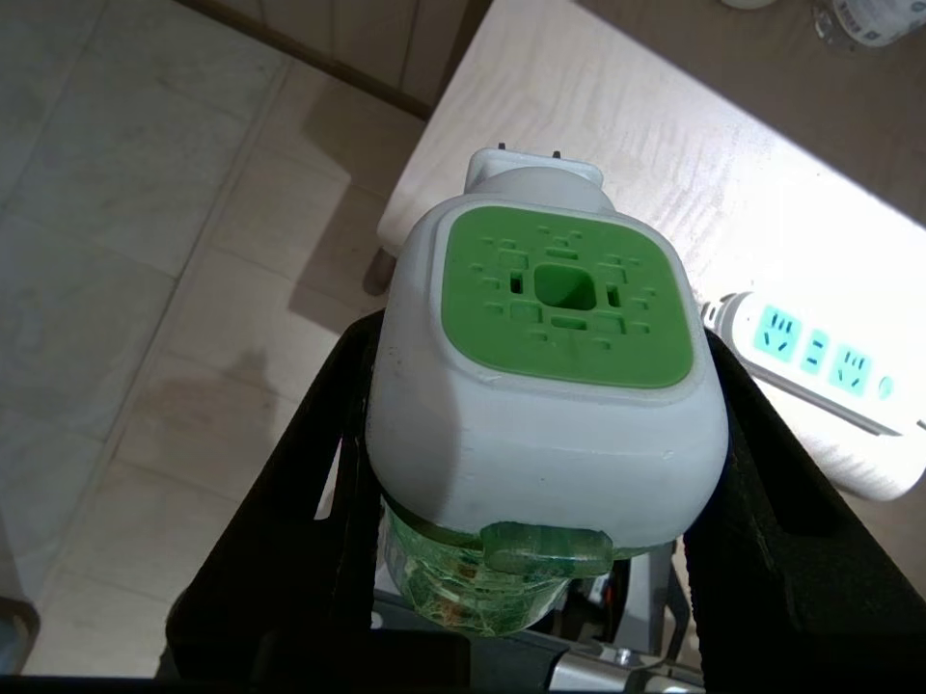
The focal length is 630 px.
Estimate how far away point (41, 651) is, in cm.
104.6
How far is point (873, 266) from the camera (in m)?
0.48
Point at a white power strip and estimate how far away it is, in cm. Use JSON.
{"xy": [810, 360], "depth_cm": 43.1}
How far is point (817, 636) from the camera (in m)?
0.07
